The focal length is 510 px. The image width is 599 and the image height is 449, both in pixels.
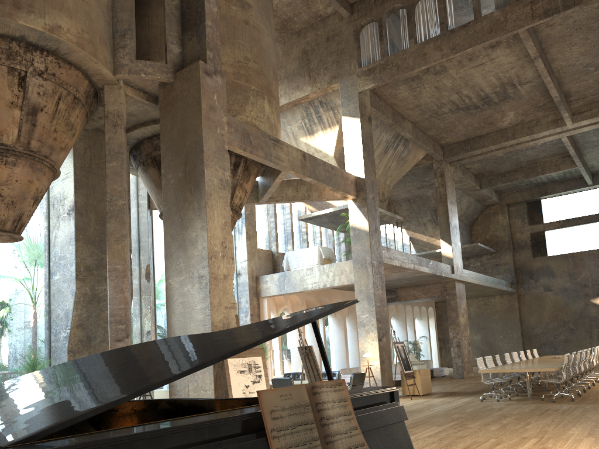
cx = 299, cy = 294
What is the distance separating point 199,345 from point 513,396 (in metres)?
12.6

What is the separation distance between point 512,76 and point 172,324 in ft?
43.2

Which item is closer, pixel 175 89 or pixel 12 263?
pixel 175 89

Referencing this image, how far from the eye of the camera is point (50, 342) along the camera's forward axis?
10.7 meters

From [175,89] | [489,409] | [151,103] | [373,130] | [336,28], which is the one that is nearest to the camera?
[175,89]

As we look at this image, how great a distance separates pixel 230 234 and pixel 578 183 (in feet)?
77.4

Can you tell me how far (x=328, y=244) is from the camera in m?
21.6

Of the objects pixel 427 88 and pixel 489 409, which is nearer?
pixel 489 409

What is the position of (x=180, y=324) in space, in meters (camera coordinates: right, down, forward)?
(-2.01, 0.52, 8.69)

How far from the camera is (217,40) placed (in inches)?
362

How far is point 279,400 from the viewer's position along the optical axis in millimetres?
1362

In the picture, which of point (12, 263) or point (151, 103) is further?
point (12, 263)

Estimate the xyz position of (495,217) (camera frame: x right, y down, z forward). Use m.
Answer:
(10.87, -4.22, 28.48)

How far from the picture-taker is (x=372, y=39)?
1511 centimetres

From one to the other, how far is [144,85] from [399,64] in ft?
25.5

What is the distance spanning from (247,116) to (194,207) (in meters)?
3.62

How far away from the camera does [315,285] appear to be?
1589 cm

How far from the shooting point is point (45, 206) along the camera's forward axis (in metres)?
36.4

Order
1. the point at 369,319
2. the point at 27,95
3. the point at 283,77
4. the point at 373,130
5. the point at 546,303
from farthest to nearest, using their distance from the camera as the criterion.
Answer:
the point at 546,303 → the point at 373,130 → the point at 283,77 → the point at 369,319 → the point at 27,95

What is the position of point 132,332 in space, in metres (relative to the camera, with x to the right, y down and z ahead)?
(-13.85, 3.19, 42.63)

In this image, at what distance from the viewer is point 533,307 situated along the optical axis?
27390 mm

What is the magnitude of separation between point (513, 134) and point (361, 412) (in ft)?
66.9

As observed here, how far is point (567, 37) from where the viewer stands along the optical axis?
1381cm
